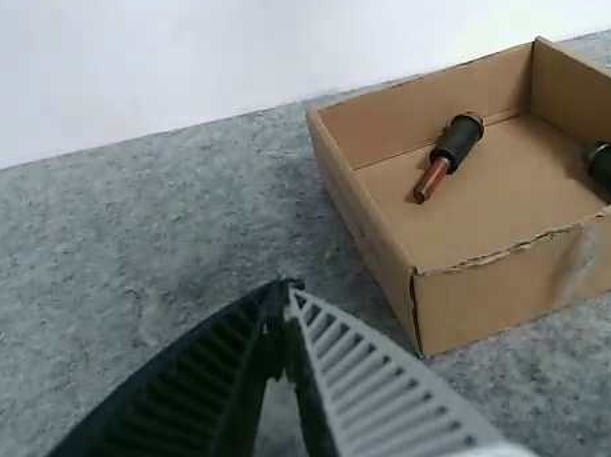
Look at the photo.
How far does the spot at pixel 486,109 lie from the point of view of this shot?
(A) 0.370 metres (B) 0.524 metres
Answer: (A)
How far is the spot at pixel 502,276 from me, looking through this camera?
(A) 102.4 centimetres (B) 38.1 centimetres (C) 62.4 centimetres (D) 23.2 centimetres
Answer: (D)
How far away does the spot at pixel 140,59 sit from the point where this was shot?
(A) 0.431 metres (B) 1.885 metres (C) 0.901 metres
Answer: (A)
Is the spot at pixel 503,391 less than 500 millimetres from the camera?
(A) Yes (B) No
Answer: (A)
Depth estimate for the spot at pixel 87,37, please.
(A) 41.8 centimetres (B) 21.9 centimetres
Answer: (A)
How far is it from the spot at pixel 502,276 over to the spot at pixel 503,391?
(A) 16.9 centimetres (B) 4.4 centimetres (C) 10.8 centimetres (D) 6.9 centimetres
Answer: (B)
